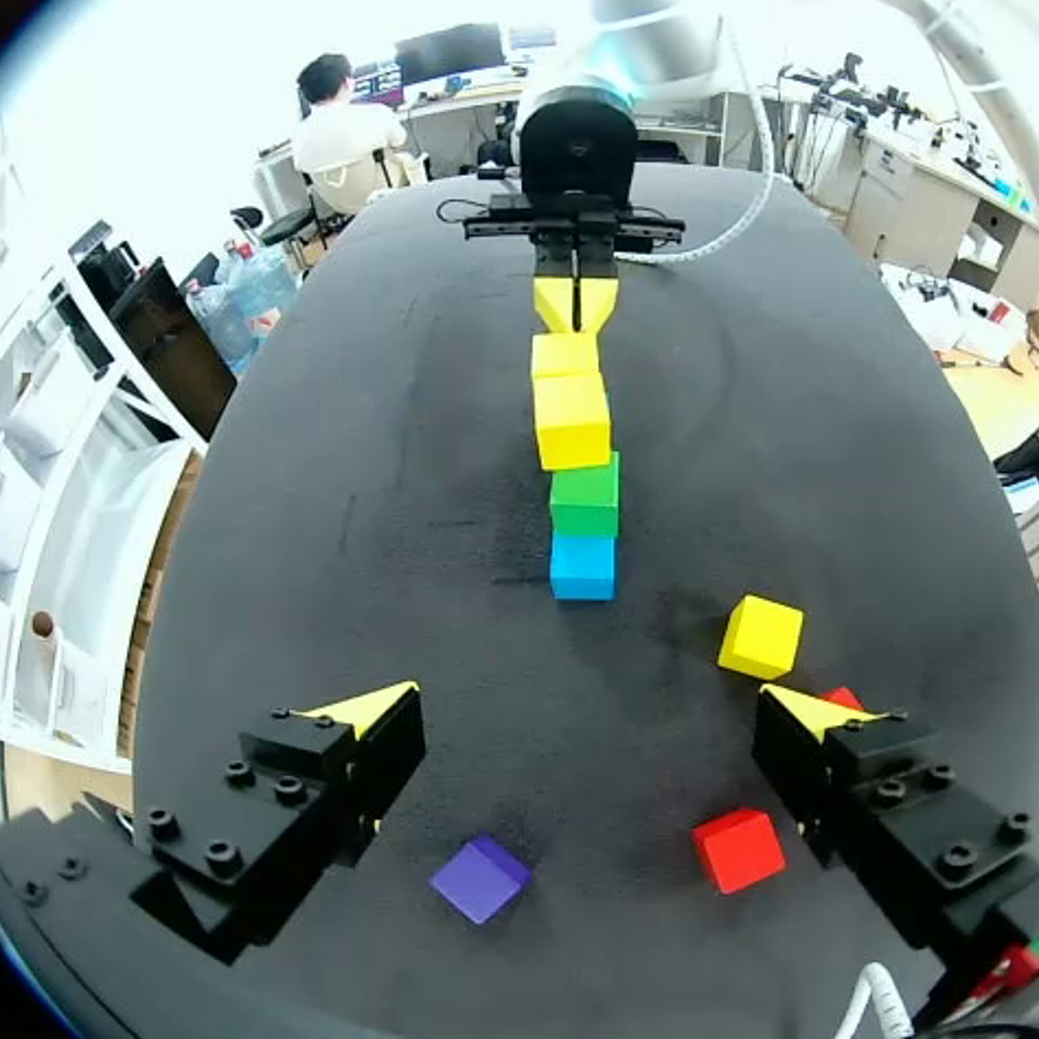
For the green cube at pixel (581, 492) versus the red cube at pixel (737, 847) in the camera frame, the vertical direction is up.
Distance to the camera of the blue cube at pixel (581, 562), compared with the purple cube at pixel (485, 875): farther.
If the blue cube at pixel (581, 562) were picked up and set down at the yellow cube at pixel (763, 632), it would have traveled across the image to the right.
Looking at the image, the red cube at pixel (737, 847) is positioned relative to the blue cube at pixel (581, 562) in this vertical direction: down.
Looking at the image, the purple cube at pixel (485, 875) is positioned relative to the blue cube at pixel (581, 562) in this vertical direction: down.
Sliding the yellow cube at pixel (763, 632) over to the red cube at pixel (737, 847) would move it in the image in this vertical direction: down.
